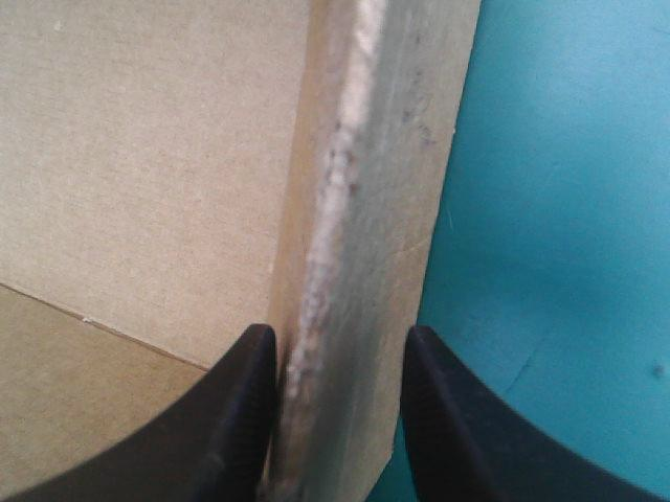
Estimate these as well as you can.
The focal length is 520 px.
What's the extra depth of point (155,142) beyond point (326,232)? Tell me briefly.
=> Approximately 12.1 cm.
Straight-line distance, point (87,42) to point (326,232)? Tell me briefly.
=> Estimated: 18.2 cm.
What's the distance between point (155,142) and point (24,123)? Tell me briefly.
=> My estimate is 7.5 cm.
Find the depth of point (422,311). Tell me briefly.
=> 19.2 cm, roughly.
